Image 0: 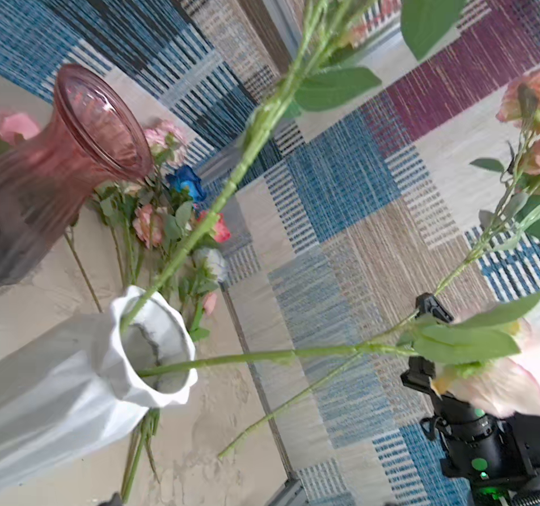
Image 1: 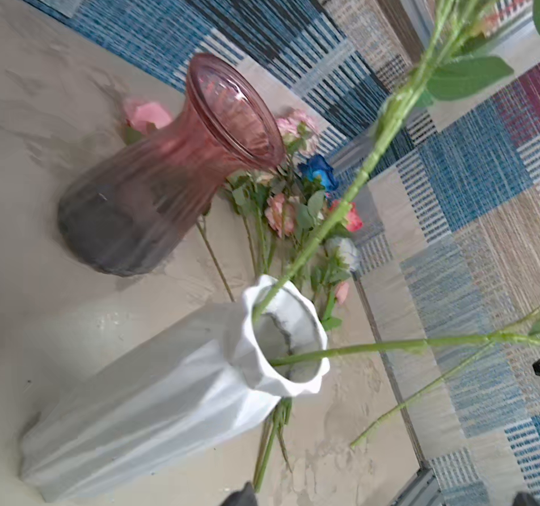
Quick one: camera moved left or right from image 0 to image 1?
left
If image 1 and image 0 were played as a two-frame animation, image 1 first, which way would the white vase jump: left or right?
left
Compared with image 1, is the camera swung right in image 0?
yes
